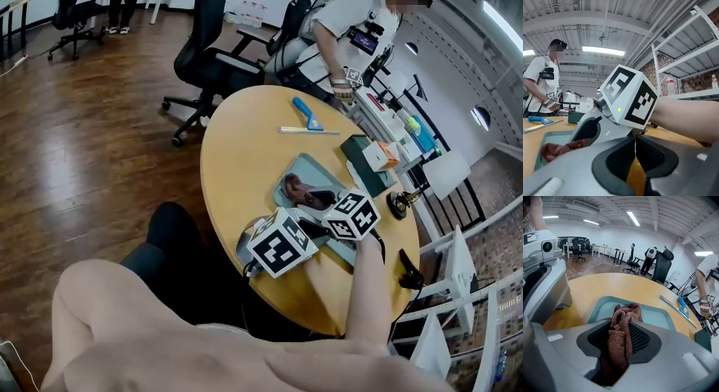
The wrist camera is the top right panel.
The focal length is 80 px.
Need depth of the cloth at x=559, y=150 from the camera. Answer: About 10.1 centimeters.
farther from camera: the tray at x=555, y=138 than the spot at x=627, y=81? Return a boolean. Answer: true
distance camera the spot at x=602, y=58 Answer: Maybe 312.6 centimeters.
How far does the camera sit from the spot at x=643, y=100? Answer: Roughly 9.9 centimeters.
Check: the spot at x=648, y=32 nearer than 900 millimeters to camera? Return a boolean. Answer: false
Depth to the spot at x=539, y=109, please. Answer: 49.9 centimeters, roughly.
